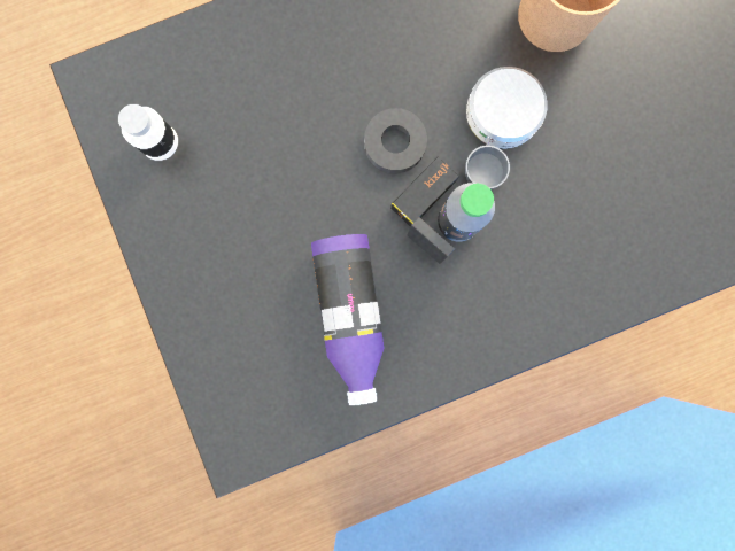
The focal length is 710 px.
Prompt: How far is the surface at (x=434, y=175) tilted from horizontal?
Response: 0°

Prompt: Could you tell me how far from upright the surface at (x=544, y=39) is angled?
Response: 3°

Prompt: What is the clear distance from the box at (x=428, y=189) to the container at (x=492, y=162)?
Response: 0.4 in

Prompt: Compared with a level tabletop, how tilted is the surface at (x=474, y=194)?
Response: 0°

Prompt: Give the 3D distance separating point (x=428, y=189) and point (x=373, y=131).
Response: 3.6 in

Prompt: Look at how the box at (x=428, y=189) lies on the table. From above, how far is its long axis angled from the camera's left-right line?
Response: 46°

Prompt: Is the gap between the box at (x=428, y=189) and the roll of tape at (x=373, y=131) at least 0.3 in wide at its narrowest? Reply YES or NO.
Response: YES

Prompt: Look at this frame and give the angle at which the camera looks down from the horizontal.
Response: 86°

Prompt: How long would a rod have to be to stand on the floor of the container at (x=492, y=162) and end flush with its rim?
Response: 0.8 in

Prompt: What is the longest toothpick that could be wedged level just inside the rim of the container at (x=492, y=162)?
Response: 1.8 in

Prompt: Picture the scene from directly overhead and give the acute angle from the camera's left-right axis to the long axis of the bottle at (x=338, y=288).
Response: 82°

